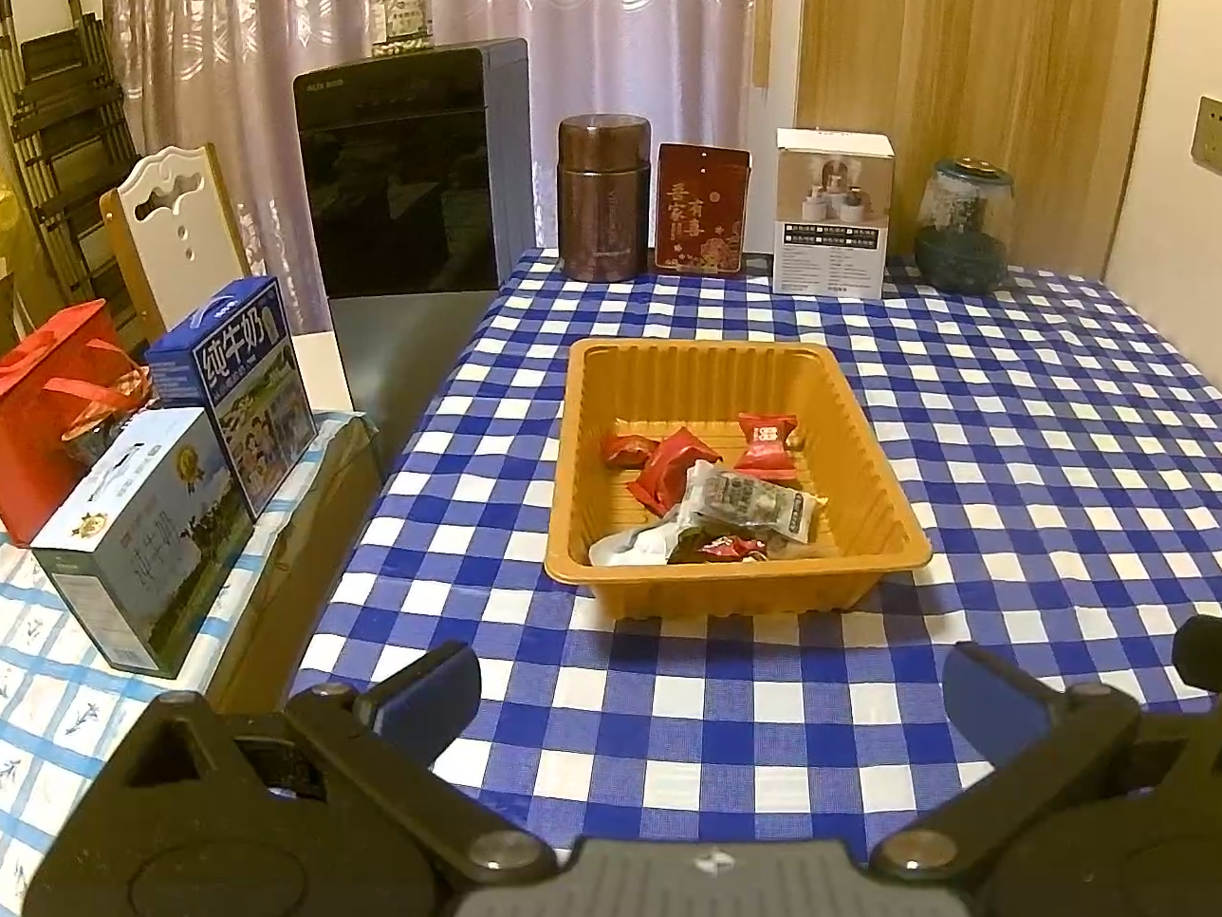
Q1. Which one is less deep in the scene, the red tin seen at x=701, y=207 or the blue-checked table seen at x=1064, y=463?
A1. That's the blue-checked table.

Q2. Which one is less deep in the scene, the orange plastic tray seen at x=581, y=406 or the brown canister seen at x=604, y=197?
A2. That's the orange plastic tray.

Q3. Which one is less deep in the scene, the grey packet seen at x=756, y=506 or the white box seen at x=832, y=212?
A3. That's the grey packet.

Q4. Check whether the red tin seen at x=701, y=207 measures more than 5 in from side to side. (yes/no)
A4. No.

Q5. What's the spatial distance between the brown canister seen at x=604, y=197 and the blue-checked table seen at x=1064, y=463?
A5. Looks like 22.7 in.

